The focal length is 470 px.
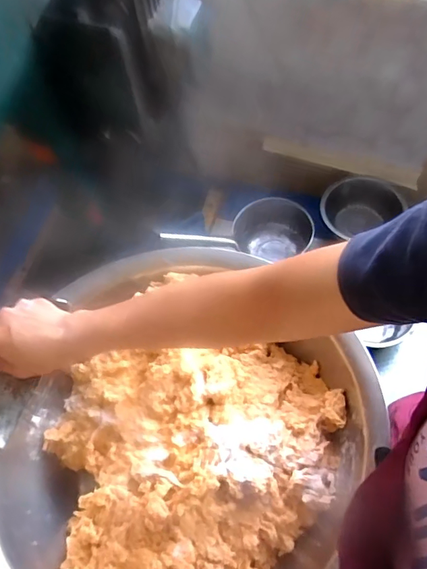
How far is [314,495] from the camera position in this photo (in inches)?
21.14

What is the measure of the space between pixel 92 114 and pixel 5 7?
221 millimetres

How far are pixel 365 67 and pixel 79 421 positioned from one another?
0.78m

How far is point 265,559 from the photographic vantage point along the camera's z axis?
53.5cm

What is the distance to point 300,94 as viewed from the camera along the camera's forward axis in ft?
3.05

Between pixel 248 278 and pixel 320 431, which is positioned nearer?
pixel 248 278

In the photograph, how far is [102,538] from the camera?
51.9 centimetres

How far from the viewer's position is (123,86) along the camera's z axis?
64.7cm

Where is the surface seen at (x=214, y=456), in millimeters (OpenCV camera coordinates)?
(4, 202, 543)

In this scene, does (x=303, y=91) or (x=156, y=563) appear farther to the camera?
(x=303, y=91)

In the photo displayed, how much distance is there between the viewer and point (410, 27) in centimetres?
78.2

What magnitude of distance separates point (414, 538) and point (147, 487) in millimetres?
315

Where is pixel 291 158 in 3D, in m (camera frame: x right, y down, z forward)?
(0.177, -0.277, 1.036)

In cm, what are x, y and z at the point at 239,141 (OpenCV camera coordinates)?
(6.0, -30.3, 101.4)

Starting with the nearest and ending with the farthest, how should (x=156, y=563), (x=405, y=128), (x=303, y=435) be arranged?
(x=156, y=563)
(x=303, y=435)
(x=405, y=128)

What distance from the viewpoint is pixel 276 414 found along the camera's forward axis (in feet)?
1.92

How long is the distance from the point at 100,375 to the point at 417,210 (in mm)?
444

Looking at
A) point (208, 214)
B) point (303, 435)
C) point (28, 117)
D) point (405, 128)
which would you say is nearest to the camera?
point (303, 435)

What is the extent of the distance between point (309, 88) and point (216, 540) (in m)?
0.80

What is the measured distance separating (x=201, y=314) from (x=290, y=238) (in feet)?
1.99

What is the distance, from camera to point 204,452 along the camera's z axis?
0.55 meters

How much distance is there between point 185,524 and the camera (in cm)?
51.0

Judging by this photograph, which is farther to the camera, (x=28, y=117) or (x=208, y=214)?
(x=208, y=214)
